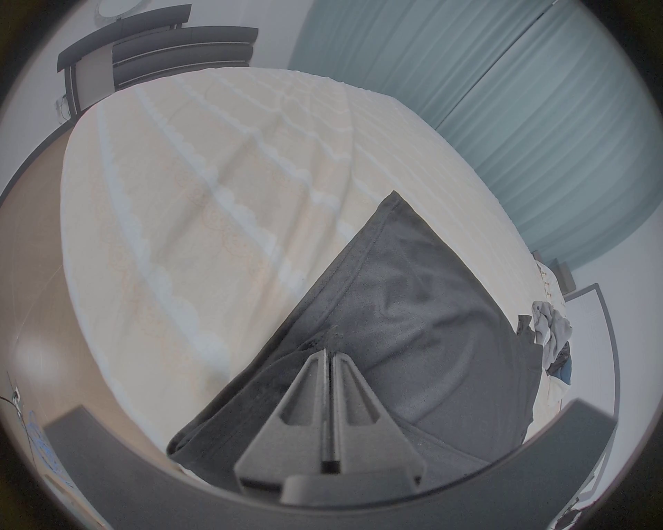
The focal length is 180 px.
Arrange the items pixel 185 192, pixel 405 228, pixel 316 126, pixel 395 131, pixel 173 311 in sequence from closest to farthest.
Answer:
1. pixel 173 311
2. pixel 185 192
3. pixel 405 228
4. pixel 316 126
5. pixel 395 131

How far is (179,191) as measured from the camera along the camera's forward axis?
11.5 cm

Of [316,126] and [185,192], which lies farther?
[316,126]

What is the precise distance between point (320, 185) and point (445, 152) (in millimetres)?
738

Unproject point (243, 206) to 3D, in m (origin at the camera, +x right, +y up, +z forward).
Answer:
(-0.072, 0.048, 0.135)

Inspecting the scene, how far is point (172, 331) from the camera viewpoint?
0.273 ft

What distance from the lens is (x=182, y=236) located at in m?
0.106

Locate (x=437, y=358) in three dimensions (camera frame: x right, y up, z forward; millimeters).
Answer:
(101, -89, 143)

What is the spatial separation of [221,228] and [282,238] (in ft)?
0.157

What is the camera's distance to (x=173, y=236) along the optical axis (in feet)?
0.338

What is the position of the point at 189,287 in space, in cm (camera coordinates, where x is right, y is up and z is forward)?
(-9.2, -1.4, 9.8)

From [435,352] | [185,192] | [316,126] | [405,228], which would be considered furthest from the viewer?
[316,126]

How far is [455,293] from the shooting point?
18.8cm

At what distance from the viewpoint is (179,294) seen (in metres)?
0.093

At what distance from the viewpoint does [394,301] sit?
148mm

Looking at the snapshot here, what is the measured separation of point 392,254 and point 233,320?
5.79 inches

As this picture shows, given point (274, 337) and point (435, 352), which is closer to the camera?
point (274, 337)

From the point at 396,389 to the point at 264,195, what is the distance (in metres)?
0.196

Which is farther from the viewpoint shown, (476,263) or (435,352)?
(476,263)

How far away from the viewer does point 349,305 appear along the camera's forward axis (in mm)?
132

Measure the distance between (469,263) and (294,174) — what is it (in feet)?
0.975

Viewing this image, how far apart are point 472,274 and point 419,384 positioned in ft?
0.625

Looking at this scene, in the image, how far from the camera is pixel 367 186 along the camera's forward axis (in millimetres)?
214
